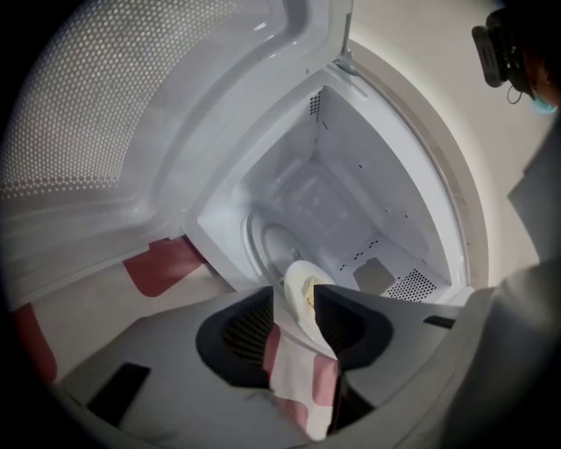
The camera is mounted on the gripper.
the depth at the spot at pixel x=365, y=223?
335mm

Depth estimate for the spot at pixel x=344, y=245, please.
363mm

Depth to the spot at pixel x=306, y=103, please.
91mm

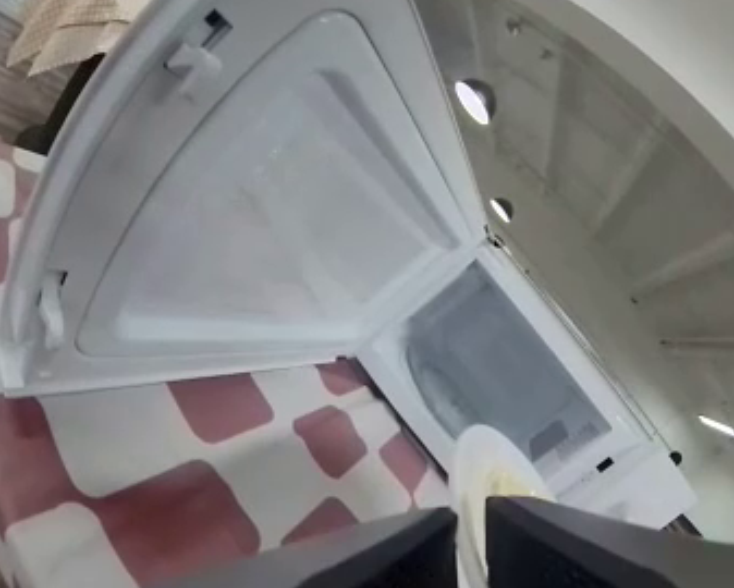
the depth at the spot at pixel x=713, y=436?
2914mm

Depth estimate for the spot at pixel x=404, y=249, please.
314mm

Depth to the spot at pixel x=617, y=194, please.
3044mm

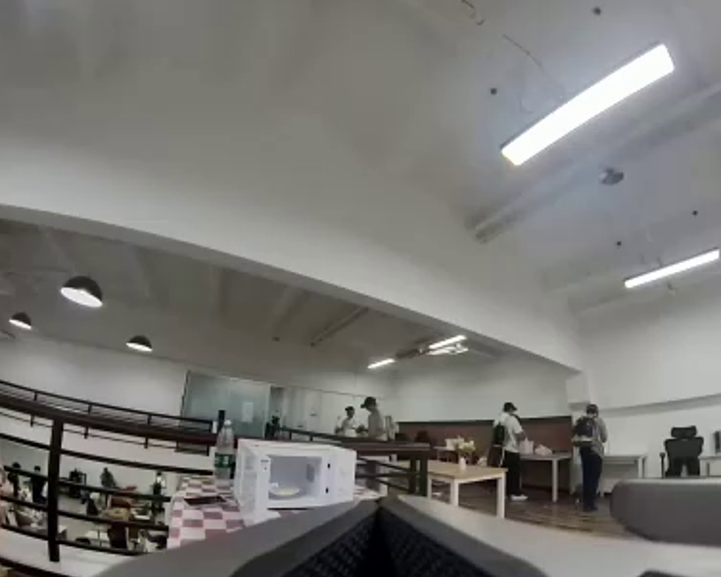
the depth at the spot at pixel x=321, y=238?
2306mm

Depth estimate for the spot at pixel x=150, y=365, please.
4399mm

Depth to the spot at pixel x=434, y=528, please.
64mm

